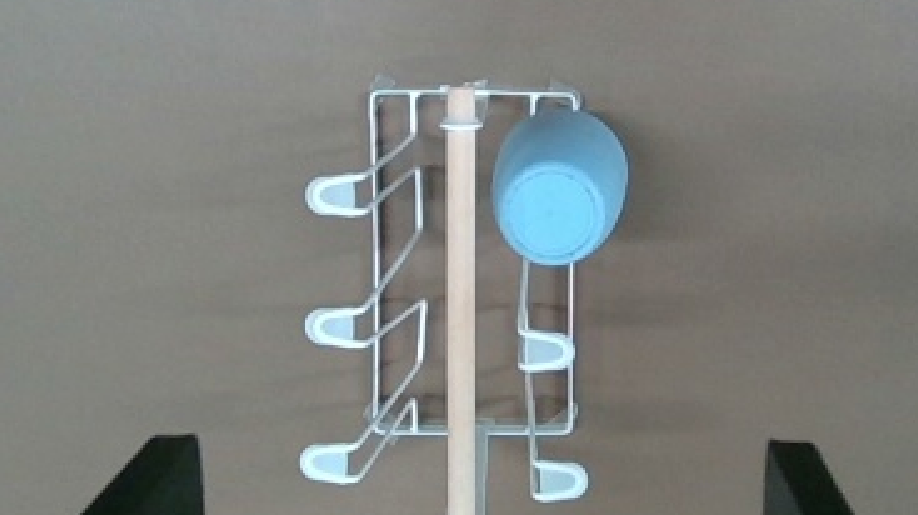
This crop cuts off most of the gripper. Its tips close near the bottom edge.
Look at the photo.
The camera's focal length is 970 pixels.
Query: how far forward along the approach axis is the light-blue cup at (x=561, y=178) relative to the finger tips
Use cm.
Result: Roughly 31.3 cm ahead of the tips.
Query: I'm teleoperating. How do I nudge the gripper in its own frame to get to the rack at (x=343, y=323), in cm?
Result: Go 9.1 cm to the left, 6.3 cm down and 32.2 cm forward.
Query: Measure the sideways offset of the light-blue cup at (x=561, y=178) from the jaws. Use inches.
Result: Approximately 0.7 in to the right.
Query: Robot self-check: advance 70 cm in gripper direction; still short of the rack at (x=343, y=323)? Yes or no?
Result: No
